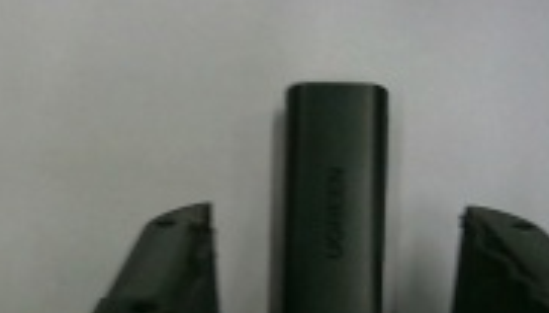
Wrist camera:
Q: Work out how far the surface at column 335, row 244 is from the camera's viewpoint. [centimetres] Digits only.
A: 11.0
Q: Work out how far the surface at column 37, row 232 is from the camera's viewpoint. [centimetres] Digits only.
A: 12.0
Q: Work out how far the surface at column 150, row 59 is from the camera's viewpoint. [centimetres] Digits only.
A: 13.2
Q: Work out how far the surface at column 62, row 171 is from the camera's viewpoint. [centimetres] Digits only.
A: 12.4
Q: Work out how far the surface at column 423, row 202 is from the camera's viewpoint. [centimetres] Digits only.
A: 11.9
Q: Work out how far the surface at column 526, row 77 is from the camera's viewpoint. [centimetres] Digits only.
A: 12.6
